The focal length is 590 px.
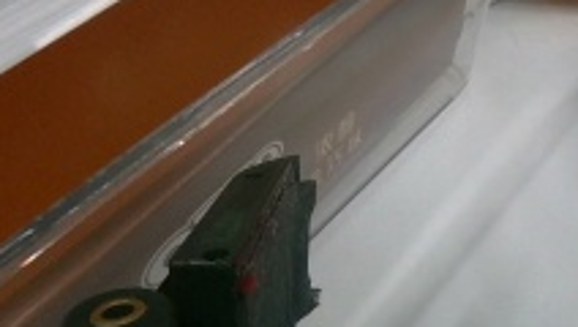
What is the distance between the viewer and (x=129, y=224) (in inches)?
4.35

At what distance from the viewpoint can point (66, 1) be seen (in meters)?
0.24

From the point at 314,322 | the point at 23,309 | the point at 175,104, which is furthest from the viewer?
the point at 314,322

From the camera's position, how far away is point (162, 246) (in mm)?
119

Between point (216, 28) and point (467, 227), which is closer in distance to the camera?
point (216, 28)

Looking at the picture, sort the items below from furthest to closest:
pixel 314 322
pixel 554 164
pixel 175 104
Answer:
pixel 554 164, pixel 314 322, pixel 175 104

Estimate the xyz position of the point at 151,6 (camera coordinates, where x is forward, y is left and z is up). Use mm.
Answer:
(143, 30, 35)

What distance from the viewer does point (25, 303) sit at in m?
0.10

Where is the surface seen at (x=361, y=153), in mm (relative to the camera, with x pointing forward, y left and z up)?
(177, -22, 3)

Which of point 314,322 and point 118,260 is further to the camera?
point 314,322

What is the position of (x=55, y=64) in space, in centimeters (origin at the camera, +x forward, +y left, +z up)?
(13.4, 4.7, 2.0)

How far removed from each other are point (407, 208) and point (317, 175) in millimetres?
35

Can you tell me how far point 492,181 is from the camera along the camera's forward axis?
0.600 feet

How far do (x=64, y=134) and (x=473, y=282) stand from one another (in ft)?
0.36

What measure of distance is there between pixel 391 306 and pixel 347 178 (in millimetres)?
41

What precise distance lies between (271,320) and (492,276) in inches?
4.21

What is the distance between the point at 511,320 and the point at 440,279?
0.90 inches

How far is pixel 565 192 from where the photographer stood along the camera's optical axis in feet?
0.58

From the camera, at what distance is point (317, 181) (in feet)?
0.53

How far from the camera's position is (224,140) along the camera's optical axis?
11.9cm

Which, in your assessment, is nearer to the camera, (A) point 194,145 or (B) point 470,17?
(A) point 194,145

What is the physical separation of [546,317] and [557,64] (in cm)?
10.1

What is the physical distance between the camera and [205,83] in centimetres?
12.7
